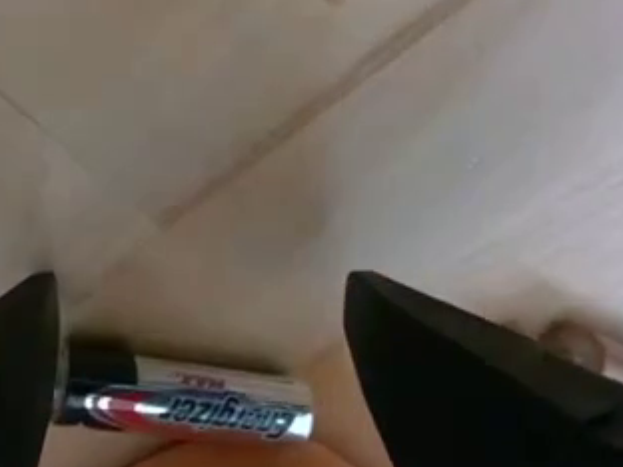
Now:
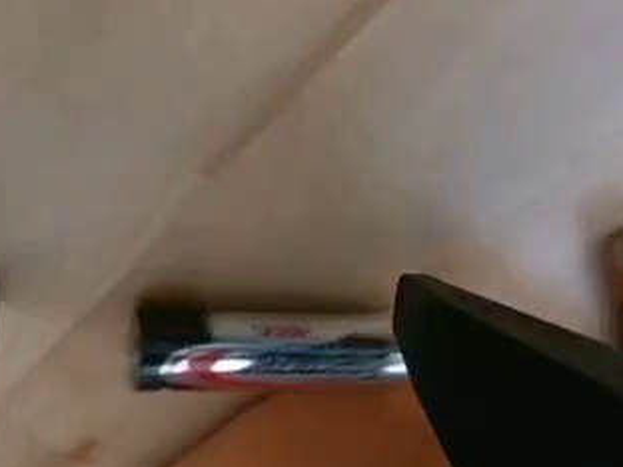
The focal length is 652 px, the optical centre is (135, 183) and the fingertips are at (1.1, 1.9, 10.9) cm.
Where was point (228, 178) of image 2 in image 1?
[181, 230]
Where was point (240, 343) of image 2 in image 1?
[160, 388]
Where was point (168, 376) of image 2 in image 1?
[87, 415]
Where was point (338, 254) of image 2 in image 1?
[262, 316]
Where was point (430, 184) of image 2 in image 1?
[358, 253]
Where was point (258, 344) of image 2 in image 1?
[177, 390]
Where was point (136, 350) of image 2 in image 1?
[62, 383]
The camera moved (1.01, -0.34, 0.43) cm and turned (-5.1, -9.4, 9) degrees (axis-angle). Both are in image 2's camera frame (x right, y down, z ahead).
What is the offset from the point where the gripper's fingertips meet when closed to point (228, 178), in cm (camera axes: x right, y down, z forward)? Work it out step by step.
Match in image 1: (181, 230)
Lens distortion: small
With the camera's turn undone = (181, 230) rotated by (5.1, 9.4, -9) degrees = (293, 156)
Parallax in x = 293 - 228 = 65 px
Pixels from centre = 293 - 135 = 158 px
Depth = (focal length × move right - pixels from centre × move ahead) / parallax = (652 × 1.01 - 158 × 0.43) / 65 = (658.52 - 67.94) / 65 = 590.58 / 65 = 9.1 cm
Right of the camera = (x - centre x) × depth / focal length = (228 - 135) × 9.1 / 652 = 1.3 cm
Down from the camera = (y - centre y) × depth / focal length = (178 - 183) × 9.1 / 652 = -0.1 cm
Offset = (right, down, depth) - fingertips = (1.3, -0.1, 9.1) - (1.1, 1.9, 10.9) = (0.2, -2.0, -1.8) cm
Between the fingers? no
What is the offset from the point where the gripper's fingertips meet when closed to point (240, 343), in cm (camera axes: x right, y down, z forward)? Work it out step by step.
Match in image 1: (160, 388)
Lens distortion: small
With the camera's turn undone = (160, 388) rotated by (5.1, 9.4, -9) degrees = (294, 315)
Parallax in x = 294 - 240 = 54 px
Pixels from centre = 294 - 135 = 159 px
Depth = (focal length × move right - pixels from centre × move ahead) / parallax = (652 × 1.01 - 159 × 0.43) / 54 = (658.52 - 68.37) / 54 = 590.15 / 54 = 10.9 cm
Right of the camera = (x - centre x) × depth / focal length = (240 - 135) × 10.9 / 652 = 1.8 cm
Down from the camera = (y - centre y) × depth / focal length = (343 - 183) × 10.9 / 652 = 2.7 cm
Offset = (right, down, depth) - fingertips = (1.8, 2.7, 10.9) - (1.1, 1.9, 10.9) = (0.7, 0.8, 0.0) cm
Between the fingers? yes
